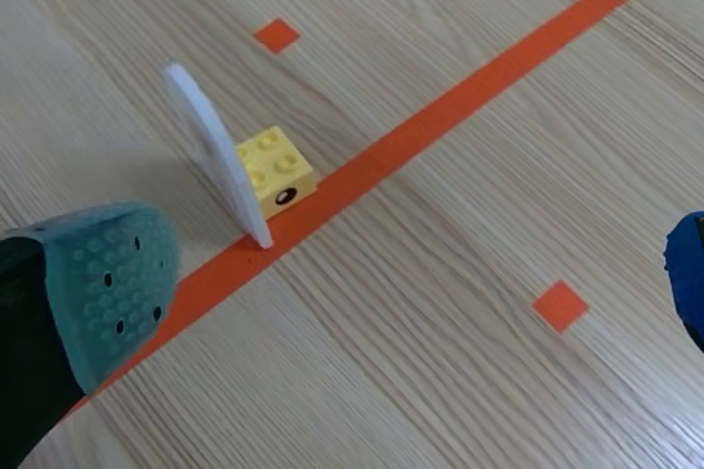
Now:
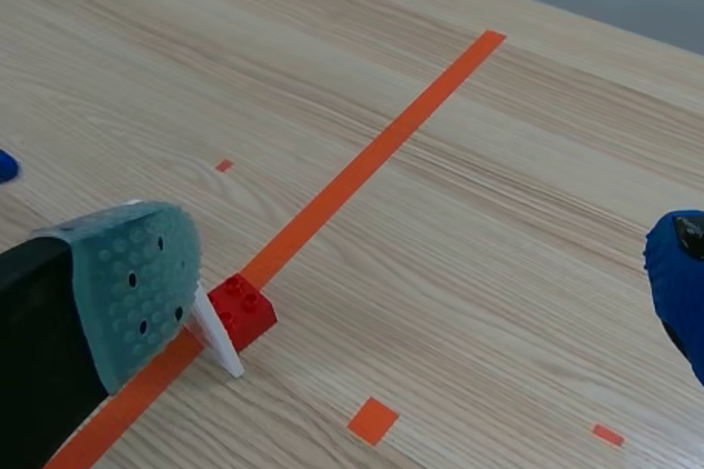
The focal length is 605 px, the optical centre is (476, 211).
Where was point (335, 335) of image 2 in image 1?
[527, 203]
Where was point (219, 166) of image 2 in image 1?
out of view
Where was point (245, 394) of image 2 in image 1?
[424, 241]
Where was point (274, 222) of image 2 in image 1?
[467, 60]
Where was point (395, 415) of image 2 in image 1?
[585, 306]
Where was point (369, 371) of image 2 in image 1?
[561, 251]
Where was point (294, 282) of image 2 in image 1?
[486, 133]
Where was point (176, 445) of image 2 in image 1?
[347, 276]
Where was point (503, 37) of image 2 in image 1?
out of view
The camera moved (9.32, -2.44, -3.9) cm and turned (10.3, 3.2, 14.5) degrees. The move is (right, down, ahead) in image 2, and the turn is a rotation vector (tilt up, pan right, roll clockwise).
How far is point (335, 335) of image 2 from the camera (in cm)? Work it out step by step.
Same point in image 1: (527, 203)
Lens distortion: small
Corrected for the turn = (527, 203) rotated by (-10.3, -3.2, -14.5) degrees = (504, 303)
Parallax in x = 504 - 335 = 169 px
Pixels from centre = 504 - 476 = 28 px
Depth = (focal length · move right - pixels from centre · move ahead) / parallax = (605 · 9.32 - 28 · (-3.9)) / 169 = (5638.6 - (-109.2)) / 169 = 5747.8 / 169 = 34.0 cm
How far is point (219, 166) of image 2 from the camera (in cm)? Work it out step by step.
Same point in image 1: out of view, so can't triangulate
Estimated depth ≈ 41.9 cm
